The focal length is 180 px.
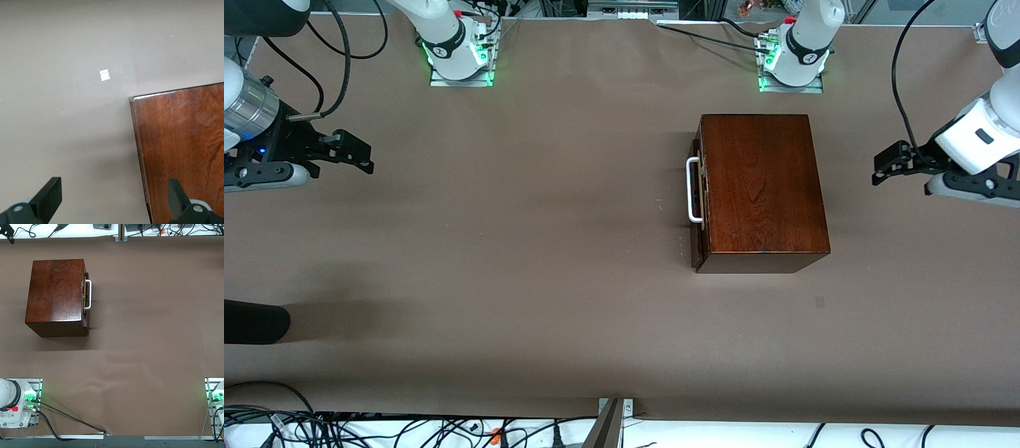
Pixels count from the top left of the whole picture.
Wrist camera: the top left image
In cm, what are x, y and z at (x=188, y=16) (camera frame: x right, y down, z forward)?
(22.5, -28.1, 51.6)

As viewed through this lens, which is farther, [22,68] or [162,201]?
[22,68]

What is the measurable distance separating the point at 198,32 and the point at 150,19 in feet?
0.491

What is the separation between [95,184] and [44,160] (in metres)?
0.169

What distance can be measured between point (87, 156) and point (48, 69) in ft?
0.917

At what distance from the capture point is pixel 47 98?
548 mm

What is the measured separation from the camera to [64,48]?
0.537m

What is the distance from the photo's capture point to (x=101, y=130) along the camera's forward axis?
54.8 centimetres

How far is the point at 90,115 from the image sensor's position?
21.53 inches

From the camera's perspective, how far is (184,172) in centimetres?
33.7

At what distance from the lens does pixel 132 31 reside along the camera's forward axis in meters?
0.525

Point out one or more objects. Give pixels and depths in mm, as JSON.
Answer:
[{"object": "box", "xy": [204, 149], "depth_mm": 332}]

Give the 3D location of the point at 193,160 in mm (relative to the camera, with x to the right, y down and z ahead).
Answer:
(158, 93, 334)

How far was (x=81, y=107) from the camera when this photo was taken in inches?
21.52

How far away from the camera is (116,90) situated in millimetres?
539

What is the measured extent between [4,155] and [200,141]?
1.799ft
